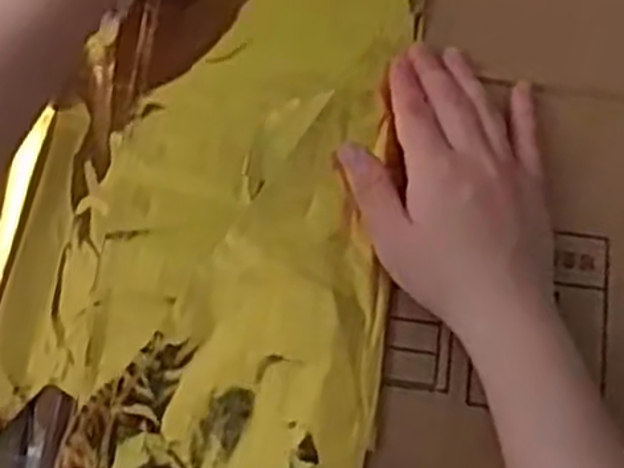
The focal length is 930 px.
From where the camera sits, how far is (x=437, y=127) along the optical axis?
446 mm

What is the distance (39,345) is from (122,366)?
1.63 inches

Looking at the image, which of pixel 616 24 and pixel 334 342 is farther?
pixel 616 24

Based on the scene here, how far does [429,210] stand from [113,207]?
0.502 feet

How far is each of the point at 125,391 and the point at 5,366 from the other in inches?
2.30

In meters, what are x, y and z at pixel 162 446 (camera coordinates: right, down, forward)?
(-0.071, 0.100, 0.434)

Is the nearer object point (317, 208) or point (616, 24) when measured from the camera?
point (317, 208)

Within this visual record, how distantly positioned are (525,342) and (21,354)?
9.17 inches

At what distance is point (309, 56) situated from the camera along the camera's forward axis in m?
0.481

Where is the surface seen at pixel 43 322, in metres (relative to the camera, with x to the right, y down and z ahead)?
(-0.129, 0.043, 0.437)

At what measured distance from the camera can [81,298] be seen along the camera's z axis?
0.441 metres

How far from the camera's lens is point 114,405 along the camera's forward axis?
17.14 inches

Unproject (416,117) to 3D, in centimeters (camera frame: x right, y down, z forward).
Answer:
(4.9, -5.6, 45.2)

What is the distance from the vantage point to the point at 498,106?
1.565ft

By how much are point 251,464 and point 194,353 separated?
0.058m

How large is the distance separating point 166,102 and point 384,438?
0.650 feet

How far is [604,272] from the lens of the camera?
48.0 centimetres

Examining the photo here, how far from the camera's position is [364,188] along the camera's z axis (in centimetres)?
44.5

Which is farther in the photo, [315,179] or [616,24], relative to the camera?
[616,24]

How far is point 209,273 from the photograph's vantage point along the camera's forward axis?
0.450m

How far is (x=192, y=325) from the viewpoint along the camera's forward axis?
0.444m
